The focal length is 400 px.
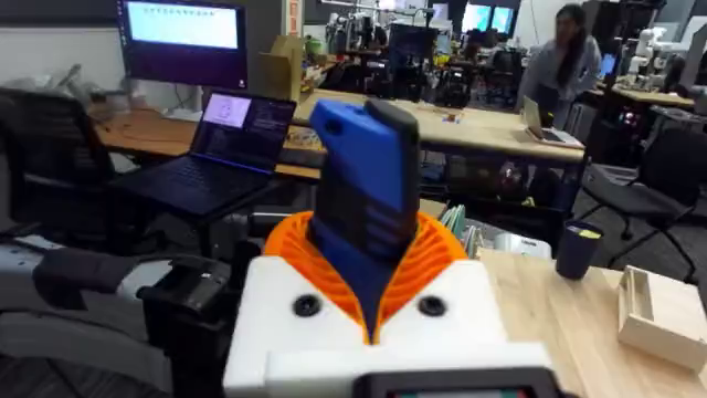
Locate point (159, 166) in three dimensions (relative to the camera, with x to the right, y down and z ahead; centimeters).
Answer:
(-52.2, -7.1, 106.1)

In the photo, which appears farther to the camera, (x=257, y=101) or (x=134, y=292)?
(x=257, y=101)

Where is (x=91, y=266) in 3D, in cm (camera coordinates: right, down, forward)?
(-25.4, 7.0, 38.3)

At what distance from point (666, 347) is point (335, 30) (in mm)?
4531

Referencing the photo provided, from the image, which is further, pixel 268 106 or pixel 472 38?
pixel 472 38

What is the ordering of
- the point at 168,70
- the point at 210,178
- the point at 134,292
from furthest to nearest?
the point at 168,70, the point at 210,178, the point at 134,292

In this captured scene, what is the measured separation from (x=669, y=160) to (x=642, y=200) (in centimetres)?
43.6

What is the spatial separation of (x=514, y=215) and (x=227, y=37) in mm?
1532

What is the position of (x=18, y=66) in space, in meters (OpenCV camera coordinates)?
(-1.604, -0.598, 1.904)

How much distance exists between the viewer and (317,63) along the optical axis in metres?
4.03

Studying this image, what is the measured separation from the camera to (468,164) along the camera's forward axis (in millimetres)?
2440

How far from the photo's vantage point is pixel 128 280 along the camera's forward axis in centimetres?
37.1

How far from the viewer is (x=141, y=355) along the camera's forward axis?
0.40 meters

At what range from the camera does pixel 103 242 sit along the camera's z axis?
1.64 m

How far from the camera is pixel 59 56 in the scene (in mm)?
2094

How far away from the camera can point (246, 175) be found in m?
1.04

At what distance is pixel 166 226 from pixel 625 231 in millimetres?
3046

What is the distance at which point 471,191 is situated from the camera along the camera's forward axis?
244.2 cm

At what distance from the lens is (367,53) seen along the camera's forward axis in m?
4.24

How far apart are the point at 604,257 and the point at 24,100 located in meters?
3.04

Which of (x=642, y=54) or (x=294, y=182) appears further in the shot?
(x=642, y=54)

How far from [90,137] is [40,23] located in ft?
3.43

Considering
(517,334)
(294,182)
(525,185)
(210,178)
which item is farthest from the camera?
(525,185)
